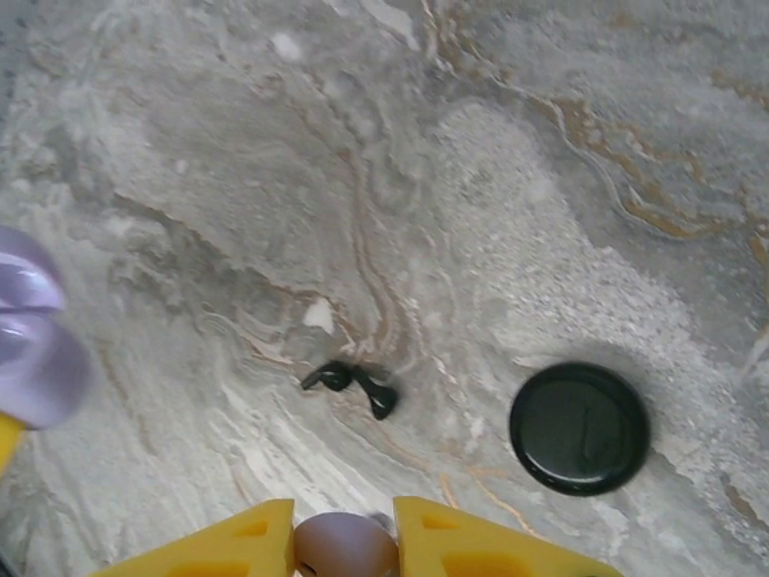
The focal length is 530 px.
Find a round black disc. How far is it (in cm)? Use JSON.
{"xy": [578, 421], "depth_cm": 18.9}
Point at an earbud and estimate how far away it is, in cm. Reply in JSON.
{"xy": [381, 397], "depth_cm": 24.8}
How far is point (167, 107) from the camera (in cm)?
40.5
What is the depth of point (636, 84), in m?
0.21
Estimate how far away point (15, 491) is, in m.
0.47
